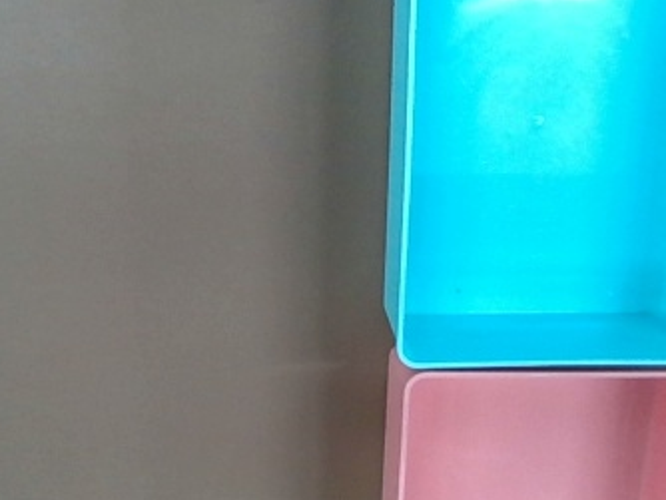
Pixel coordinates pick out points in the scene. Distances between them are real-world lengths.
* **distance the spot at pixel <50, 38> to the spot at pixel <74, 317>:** 21 cm
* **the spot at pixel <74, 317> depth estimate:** 60 cm
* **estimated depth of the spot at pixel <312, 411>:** 63 cm
